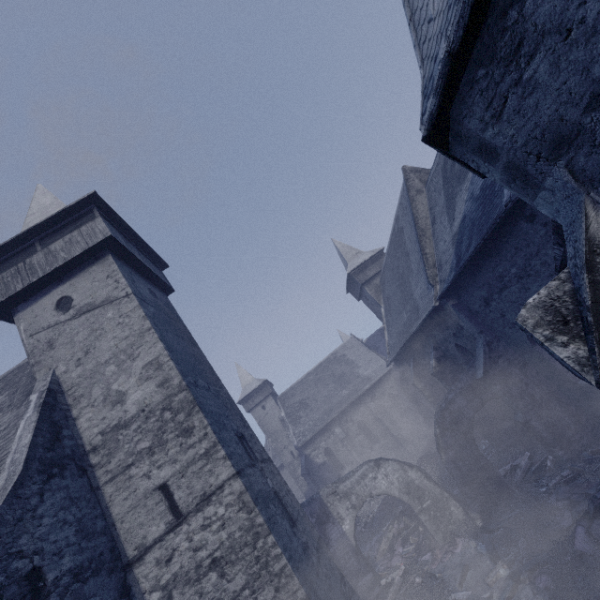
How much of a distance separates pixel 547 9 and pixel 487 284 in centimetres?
1005

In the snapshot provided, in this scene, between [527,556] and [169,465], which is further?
[527,556]

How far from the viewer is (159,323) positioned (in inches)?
334

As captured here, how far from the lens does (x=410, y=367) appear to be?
22.3 metres

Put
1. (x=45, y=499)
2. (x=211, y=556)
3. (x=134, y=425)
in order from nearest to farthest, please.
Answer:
(x=45, y=499) → (x=211, y=556) → (x=134, y=425)

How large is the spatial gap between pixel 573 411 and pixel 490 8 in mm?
13416

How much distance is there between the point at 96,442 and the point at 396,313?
61.8 ft

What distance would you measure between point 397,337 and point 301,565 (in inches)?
676

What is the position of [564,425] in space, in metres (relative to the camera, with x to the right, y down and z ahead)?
(9.41, 4.45, 10.66)

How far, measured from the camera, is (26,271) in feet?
27.4

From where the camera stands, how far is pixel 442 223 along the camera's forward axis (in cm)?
1272

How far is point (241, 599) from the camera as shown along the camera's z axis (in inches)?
213

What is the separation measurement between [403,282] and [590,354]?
1683 cm

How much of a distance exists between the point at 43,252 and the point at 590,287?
11.5 meters

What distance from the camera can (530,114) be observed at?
2.47 metres

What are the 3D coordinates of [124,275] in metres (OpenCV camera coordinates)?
(-5.05, -0.71, 8.62)

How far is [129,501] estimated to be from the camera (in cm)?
622

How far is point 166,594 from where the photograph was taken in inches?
219

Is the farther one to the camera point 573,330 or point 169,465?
point 169,465

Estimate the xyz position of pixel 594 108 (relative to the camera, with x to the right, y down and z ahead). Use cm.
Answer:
(211, -137, 215)

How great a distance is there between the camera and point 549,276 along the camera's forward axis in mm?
8406

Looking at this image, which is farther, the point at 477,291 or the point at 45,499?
the point at 477,291

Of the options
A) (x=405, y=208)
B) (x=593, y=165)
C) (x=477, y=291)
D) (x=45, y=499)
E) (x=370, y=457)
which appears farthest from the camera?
(x=370, y=457)
